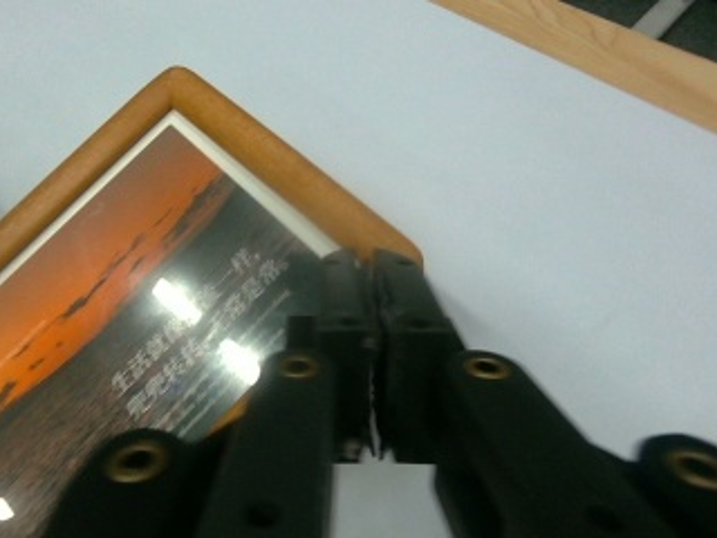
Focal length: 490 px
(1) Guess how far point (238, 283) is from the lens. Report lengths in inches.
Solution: about 5.6 in
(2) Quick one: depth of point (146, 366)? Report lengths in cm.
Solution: about 13.6 cm
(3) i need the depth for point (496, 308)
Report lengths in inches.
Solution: about 7.7 in
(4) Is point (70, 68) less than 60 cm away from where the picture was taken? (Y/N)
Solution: Y
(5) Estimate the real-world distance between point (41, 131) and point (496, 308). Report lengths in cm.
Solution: about 23.4 cm
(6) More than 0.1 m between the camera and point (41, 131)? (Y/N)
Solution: Y
